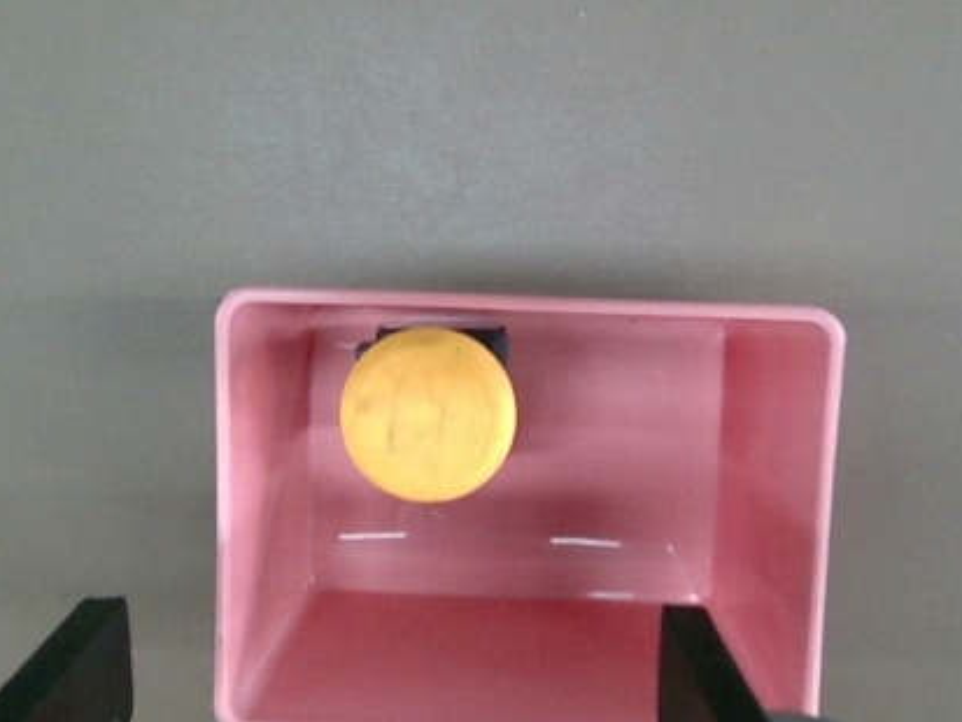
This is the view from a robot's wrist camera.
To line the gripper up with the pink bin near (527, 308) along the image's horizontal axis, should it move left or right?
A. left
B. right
B
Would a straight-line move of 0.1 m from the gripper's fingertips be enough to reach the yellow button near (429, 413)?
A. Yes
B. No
A
